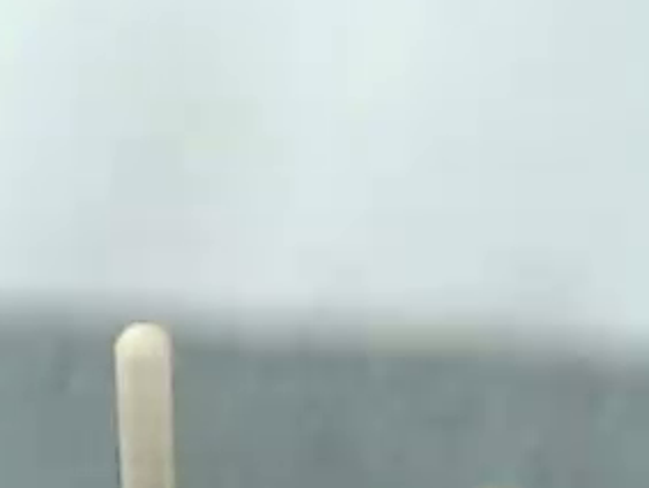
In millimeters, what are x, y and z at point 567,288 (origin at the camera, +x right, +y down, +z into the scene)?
(121, 23, 539)

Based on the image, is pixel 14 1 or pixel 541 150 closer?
pixel 14 1

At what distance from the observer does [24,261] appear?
1.437ft

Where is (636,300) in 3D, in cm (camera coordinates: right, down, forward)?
(16.0, 3.0, 55.8)

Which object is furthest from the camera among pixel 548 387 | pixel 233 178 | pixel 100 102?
pixel 548 387

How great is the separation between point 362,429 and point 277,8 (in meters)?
0.197

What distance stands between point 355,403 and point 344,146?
0.126 meters

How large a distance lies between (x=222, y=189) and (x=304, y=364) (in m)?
0.103

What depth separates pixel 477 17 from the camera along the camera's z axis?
0.402m

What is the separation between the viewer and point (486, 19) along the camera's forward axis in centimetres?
40.4

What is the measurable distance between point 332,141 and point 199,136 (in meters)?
0.055

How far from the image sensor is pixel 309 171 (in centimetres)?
44.1

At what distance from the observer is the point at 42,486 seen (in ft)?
1.312

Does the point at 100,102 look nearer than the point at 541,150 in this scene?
Yes

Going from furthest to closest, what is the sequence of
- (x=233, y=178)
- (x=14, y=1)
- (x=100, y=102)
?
1. (x=233, y=178)
2. (x=100, y=102)
3. (x=14, y=1)

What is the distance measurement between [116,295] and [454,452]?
0.173 m

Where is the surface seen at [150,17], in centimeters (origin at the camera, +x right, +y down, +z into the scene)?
(-6.1, -7.9, 37.2)

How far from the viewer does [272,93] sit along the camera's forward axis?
407 millimetres

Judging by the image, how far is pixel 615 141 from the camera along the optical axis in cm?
46.9

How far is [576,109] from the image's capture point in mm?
448

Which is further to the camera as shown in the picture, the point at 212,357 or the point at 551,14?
the point at 212,357

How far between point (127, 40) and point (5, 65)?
0.147 ft

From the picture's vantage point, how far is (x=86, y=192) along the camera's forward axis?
421mm
